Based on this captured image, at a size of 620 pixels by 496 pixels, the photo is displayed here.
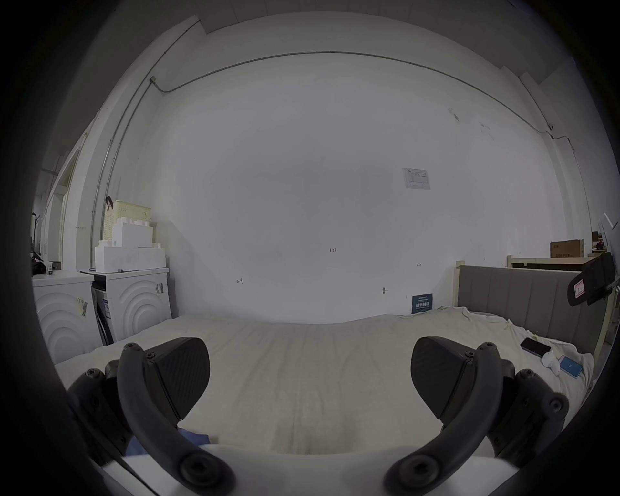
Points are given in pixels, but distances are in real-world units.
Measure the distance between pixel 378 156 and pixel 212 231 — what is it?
1.348 meters

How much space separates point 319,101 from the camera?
122.4 centimetres

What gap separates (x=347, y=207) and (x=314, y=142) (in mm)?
562

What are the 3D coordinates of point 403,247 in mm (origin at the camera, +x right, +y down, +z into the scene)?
(635, -10, 1156)

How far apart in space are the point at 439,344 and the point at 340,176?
1.268m

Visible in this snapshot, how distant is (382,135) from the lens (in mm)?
1191

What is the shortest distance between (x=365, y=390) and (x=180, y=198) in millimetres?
1739

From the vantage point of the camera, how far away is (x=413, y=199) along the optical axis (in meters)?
1.164

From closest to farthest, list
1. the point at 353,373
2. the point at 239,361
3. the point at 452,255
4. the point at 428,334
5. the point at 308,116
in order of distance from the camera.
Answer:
the point at 353,373 → the point at 239,361 → the point at 428,334 → the point at 452,255 → the point at 308,116

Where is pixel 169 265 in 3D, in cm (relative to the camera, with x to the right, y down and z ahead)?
(-119.2, 14.7, 124.6)

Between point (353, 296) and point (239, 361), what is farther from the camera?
point (353, 296)

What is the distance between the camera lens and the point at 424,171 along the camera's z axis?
3.823 feet

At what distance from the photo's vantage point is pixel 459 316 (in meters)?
0.814

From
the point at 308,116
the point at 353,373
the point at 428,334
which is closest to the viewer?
the point at 353,373

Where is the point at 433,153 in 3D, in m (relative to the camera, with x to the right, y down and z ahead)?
(1.021, -0.793, 1.162)

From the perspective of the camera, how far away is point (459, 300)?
98.7 centimetres

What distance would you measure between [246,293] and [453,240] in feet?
5.204

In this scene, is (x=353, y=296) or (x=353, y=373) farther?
(x=353, y=296)

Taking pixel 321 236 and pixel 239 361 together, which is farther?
pixel 321 236

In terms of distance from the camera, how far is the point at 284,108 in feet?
4.057

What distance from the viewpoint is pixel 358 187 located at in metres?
1.187

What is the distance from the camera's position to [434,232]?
3.758ft

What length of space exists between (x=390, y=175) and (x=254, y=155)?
1.021 meters
